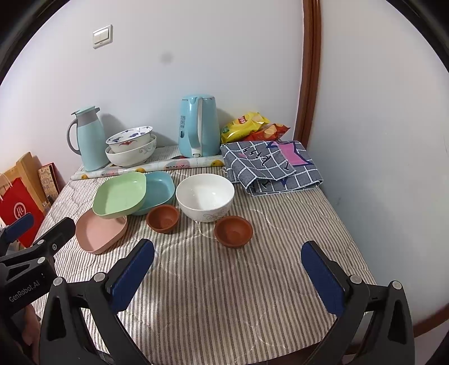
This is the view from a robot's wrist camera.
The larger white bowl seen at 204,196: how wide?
That'd be about 11.6 centimetres.
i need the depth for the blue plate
I'd estimate 45.1 centimetres.
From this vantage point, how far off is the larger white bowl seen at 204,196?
The camera is 39.9 centimetres from the larger white bowl seen at 204,196.
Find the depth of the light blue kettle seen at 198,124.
47.3 centimetres, roughly.
